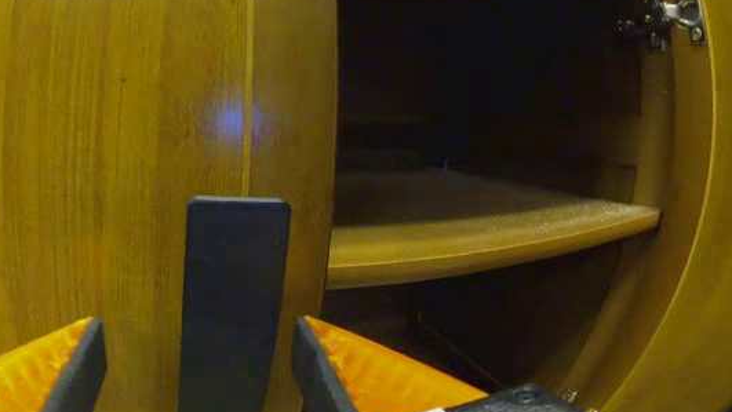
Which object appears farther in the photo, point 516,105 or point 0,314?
point 516,105

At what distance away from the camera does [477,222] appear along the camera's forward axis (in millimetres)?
290

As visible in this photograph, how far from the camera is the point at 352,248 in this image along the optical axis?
0.736ft

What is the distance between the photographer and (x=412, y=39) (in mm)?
507

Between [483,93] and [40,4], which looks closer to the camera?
[40,4]

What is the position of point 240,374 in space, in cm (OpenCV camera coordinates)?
(-3.6, 6.7, 13.8)

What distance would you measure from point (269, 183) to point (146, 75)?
0.205 feet

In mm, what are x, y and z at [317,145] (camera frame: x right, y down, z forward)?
(-17, -25, 159)

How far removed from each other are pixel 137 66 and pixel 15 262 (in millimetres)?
100

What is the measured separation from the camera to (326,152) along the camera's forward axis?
0.16 m

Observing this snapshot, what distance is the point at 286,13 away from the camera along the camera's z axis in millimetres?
141

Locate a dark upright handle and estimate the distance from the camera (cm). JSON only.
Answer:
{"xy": [232, 330], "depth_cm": 13.2}

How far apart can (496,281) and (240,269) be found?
16.59 inches

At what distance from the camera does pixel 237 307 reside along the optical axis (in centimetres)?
13.1

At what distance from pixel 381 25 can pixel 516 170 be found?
244 mm

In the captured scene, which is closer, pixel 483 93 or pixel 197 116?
pixel 197 116

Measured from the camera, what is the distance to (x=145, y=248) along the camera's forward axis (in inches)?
5.80

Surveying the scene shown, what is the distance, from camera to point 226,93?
143 mm

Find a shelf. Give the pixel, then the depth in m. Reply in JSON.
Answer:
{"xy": [480, 233], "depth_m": 0.260}
